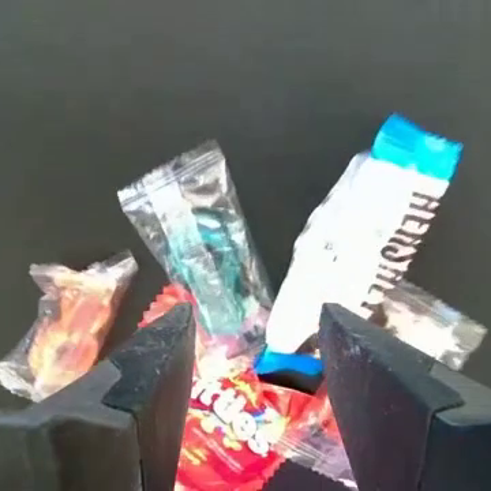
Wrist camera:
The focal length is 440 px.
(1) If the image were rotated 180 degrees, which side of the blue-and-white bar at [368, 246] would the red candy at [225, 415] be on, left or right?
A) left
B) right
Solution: B
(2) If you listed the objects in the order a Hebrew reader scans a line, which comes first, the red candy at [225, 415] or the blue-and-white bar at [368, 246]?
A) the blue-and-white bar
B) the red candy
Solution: A
